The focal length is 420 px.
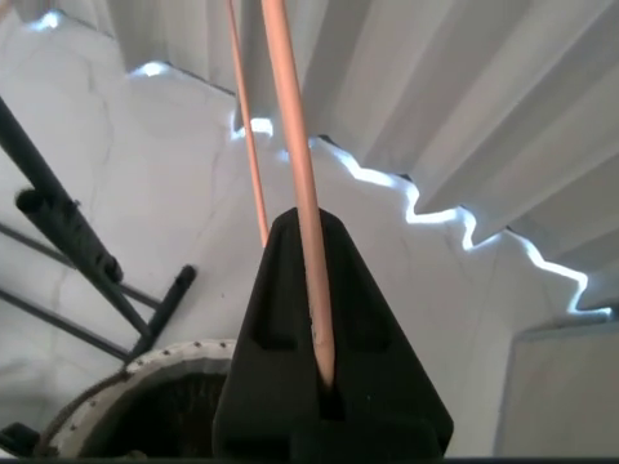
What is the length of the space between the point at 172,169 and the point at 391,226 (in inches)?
26.63

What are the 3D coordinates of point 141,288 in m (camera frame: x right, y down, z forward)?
(-0.444, 0.147, 1.057)

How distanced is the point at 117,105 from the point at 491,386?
1370 millimetres

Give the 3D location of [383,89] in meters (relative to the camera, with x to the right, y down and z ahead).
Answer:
(0.175, -0.344, 1.026)

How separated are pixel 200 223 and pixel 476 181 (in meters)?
0.747

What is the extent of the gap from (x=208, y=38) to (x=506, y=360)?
1224 mm

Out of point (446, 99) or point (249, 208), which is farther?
point (249, 208)

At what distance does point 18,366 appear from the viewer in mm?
926

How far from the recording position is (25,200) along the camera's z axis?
1.135 ft

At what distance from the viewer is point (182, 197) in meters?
1.177

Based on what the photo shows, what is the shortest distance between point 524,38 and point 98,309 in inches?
43.11

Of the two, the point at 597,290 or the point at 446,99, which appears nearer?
the point at 446,99

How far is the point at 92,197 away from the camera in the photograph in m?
1.120

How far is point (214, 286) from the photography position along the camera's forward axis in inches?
43.32

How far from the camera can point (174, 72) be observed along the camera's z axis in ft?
4.339

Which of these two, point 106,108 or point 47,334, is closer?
point 47,334

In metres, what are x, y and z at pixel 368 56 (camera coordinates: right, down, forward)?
(0.131, -0.402, 0.966)

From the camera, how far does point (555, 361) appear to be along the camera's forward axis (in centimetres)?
108.4

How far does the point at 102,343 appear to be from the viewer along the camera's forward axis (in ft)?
3.213

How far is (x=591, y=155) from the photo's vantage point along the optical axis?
0.884 metres

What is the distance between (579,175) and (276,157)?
77.0 cm
